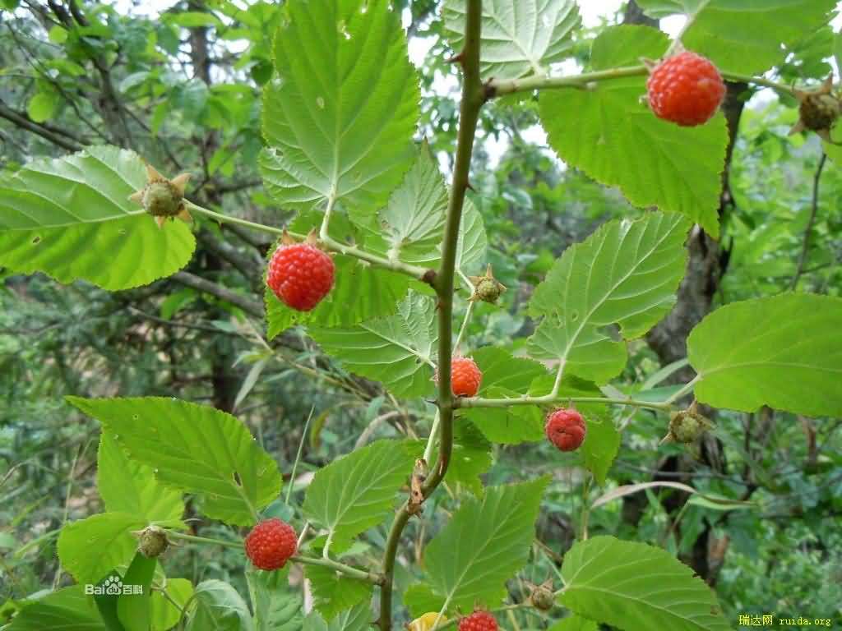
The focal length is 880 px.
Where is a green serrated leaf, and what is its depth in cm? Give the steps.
Position in the image: (636, 135)
Edge pixels: (591, 57), (717, 233)
Size in pixels = √((717 − 591)² + (233 − 57)²) = 216 px
Actual size ≈ 4.6 cm
Distance = focal length × actual size / size in pixels = 880 × 4.6 / 216 = 18.7 cm
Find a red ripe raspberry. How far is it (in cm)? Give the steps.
Position in the image: (686, 89)
Edge pixels: (645, 89), (724, 90)
Size in pixels = √((724 − 645)² + (90 − 89)²) = 79 px
Actual size ≈ 1.3 cm
Distance = focal length × actual size / size in pixels = 880 × 1.3 / 79 = 14.5 cm
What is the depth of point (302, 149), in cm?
18.2
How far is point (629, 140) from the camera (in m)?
0.18
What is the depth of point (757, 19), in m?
0.16
